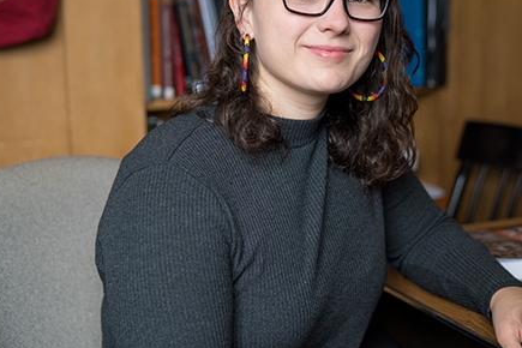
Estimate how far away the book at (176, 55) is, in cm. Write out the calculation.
Edges: (171, 3), (178, 97)
Actual size ≈ 28.6 cm
Size in the image = √((178 − 171)² + (97 − 3)²) = 94 px
Focal length ≈ 780 px
Depth = focal length × actual size ÷ size in the image = 780 × 28.6 ÷ 94 = 237.3 cm
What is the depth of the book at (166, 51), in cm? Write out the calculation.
Edges: (164, 2), (169, 99)
Actual size ≈ 29.0 cm
Size in the image = √((169 − 164)² + (99 − 2)²) = 97 px
Depth = focal length × actual size ÷ size in the image = 780 × 29.0 ÷ 97 = 233.2 cm
